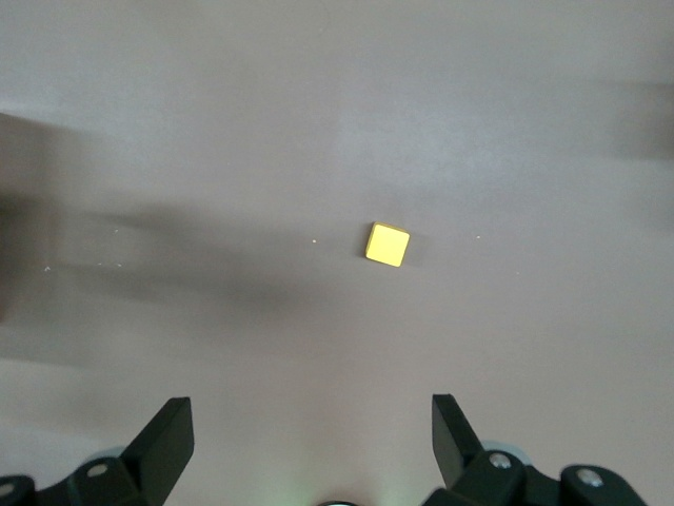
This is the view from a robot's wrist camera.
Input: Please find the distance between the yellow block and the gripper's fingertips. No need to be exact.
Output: 426 millimetres
